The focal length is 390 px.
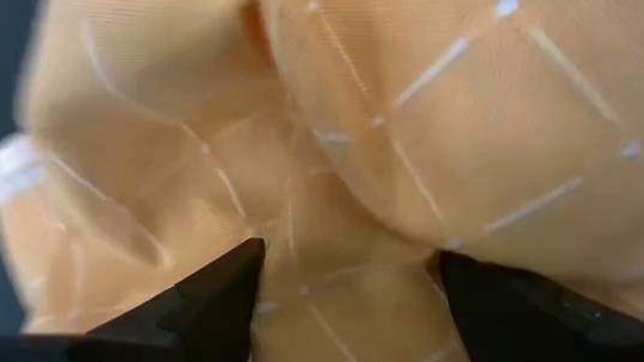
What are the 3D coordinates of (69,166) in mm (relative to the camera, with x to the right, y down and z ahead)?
(-72, -4, 108)

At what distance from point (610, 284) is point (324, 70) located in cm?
6.9

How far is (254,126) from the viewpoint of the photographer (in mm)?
102

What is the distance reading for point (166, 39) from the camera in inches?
3.24

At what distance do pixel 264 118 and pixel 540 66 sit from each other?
6.3 centimetres

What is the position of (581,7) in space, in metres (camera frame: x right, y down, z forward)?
(0.041, -0.028, 0.062)

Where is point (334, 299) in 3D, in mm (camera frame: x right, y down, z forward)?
(3, 29, 95)

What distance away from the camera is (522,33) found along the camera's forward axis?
6.5 cm

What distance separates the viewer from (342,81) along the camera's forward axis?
3.06 inches

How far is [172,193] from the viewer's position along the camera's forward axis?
11.0cm

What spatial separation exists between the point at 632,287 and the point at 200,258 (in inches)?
3.91

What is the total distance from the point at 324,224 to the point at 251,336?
32mm

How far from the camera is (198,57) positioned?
0.085 meters

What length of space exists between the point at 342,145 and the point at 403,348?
52 millimetres

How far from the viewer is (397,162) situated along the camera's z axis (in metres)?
0.079

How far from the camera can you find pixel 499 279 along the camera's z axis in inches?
3.09

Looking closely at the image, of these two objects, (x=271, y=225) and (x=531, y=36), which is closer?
(x=531, y=36)

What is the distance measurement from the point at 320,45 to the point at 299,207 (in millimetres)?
39

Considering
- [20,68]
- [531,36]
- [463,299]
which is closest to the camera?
[531,36]

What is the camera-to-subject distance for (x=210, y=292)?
0.071 metres

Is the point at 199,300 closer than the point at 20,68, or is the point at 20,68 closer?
the point at 199,300

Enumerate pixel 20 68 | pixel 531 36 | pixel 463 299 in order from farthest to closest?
pixel 20 68 → pixel 463 299 → pixel 531 36
